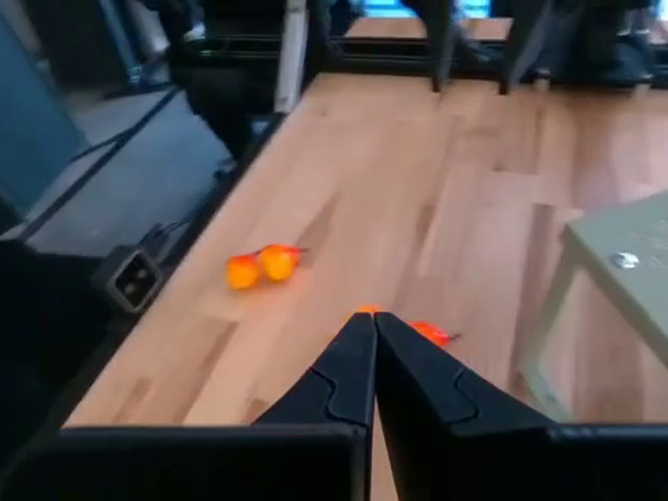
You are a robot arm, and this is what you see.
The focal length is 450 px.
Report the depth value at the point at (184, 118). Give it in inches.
90.7 inches
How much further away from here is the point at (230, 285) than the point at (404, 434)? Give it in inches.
13.6 inches
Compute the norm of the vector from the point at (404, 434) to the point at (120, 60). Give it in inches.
116.3 inches
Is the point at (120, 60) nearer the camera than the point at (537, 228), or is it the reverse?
the point at (537, 228)
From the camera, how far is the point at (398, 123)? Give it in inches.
21.8 inches
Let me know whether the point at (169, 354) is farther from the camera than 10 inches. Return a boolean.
true
